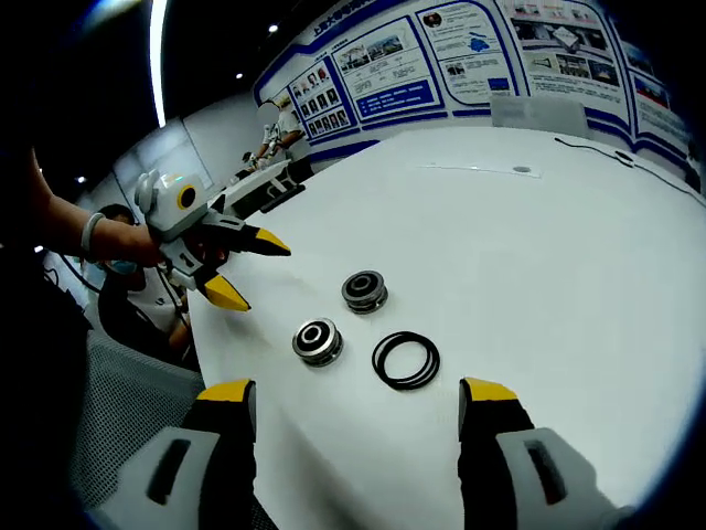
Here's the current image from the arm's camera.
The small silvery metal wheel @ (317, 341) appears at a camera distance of 7.1 inches.
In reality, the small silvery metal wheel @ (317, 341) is 1.6 inches wide.
